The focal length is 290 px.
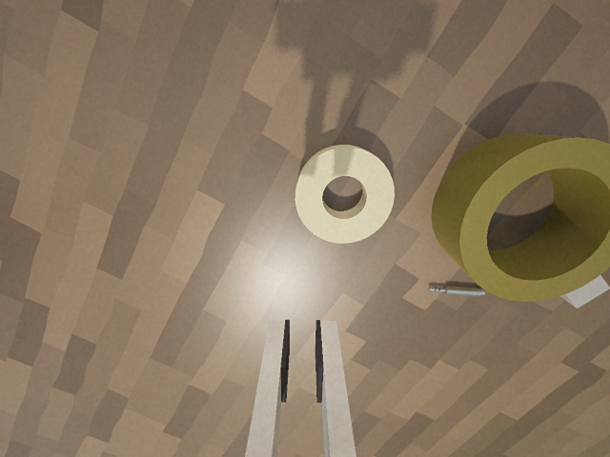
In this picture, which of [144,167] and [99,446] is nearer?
[144,167]

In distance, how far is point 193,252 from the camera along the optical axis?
25.0 cm

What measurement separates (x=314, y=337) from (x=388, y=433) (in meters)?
0.156

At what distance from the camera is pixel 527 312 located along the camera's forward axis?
26.5 cm

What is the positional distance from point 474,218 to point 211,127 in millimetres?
189

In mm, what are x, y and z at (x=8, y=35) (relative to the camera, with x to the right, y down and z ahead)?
(-198, -128, 196)

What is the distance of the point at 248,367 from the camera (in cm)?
29.5

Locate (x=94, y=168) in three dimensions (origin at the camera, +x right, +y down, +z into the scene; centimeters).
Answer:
(-16.2, -4.7, 22.6)

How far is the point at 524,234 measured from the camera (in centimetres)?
23.9

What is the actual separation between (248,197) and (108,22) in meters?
0.144

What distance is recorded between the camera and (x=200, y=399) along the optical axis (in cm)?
31.2

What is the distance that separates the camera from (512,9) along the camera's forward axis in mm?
185

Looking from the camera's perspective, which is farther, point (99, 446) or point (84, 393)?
point (99, 446)

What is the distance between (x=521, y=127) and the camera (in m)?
0.210

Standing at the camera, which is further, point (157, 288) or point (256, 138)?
point (157, 288)

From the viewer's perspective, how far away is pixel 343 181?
226 mm

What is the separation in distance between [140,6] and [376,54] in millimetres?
155

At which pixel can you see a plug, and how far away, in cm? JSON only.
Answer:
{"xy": [459, 290], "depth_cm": 25.0}
